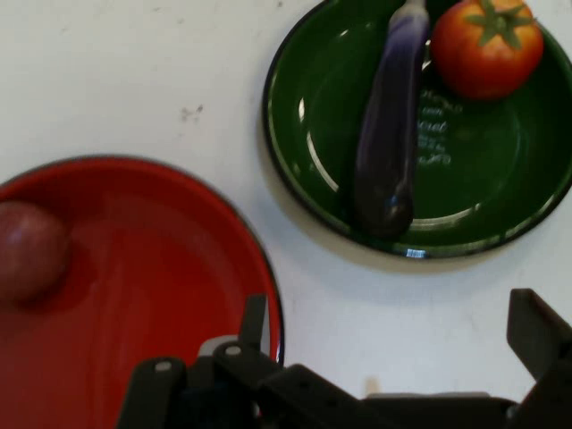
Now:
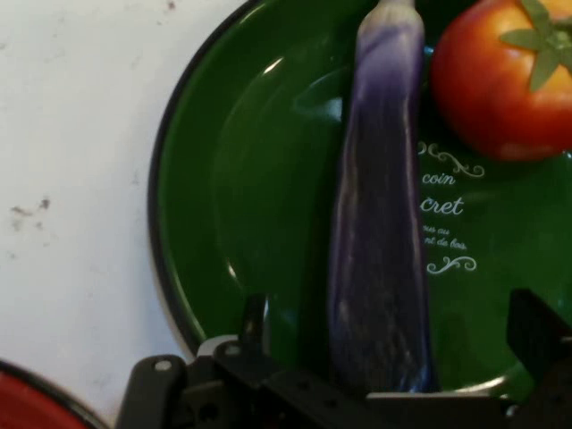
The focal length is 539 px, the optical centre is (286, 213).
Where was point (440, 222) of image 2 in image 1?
[430, 135]
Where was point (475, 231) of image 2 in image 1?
[452, 140]
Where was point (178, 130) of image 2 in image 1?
[280, 67]
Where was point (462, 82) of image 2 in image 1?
[444, 45]
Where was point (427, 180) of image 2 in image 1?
[425, 111]
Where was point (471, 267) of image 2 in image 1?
[447, 161]
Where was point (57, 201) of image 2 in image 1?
[207, 108]
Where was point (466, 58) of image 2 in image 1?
[447, 32]
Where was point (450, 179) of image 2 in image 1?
[439, 111]
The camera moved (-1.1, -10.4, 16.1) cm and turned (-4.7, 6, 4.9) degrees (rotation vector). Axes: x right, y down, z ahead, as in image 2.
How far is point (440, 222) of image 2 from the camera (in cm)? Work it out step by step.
Same point in image 1: (430, 135)
Lens distortion: small
Without the rotation = (430, 135) rotated by (4.7, -6, -4.9) degrees = (364, 82)
Shift in y = 82 − 222 = -140 px
Pixels from centre = 82 − 213 = -131 px
Depth = (focal length × move down − pixels from centre × move ahead) ÷ shift = (539 × (-10.4) − (-131) × 16.1) ÷ (-140) = (-5605.6 − (-2109.1)) ÷ (-140) = -3496.5 ÷ (-140) = 25.0 cm
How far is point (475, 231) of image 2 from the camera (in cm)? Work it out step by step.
Same point in image 1: (452, 140)
Lens distortion: small
Without the rotation = (452, 140) rotated by (4.7, -6, -4.9) degrees = (385, 85)
Shift in y = 85 − 231 = -146 px
Pixels from centre = 85 − 213 = -128 px
Depth = (focal length × move down − pixels from centre × move ahead) ÷ shift = (539 × (-10.4) − (-128) × 16.1) ÷ (-146) = (-5605.6 − (-2060.8)) ÷ (-146) = -3544.8 ÷ (-146) = 24.3 cm
